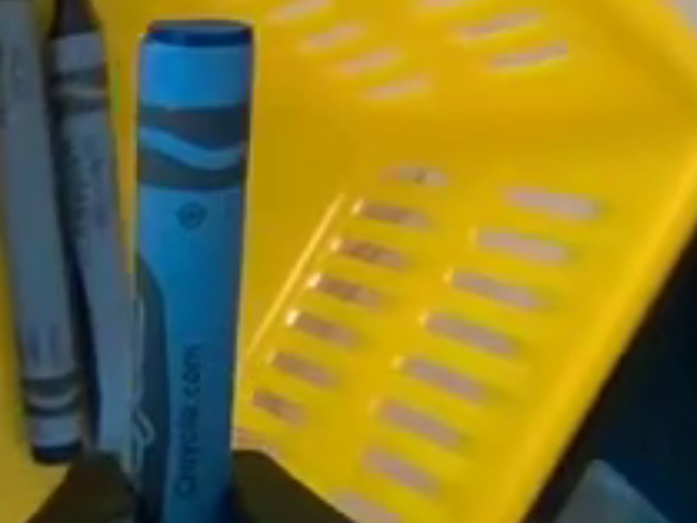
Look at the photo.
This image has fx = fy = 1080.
Measured from the camera, the blue crayon at x=188, y=314 is 8.7 cm away.
Measured in 3D, the distance from pixel x=485, y=164 to pixel x=351, y=4 is 3.0 cm.
Of the two, pixel x=475, y=298 and pixel x=198, y=268, the one nearest the camera is pixel x=198, y=268.
The scene depth at pixel x=348, y=504 is 15.6 cm.
The actual distance between pixel x=348, y=504 and the blue crayon at x=188, y=314 is close to 7.6 cm.
The 3D distance between pixel x=441, y=391 and pixel x=378, y=478 comes to 1.5 cm.
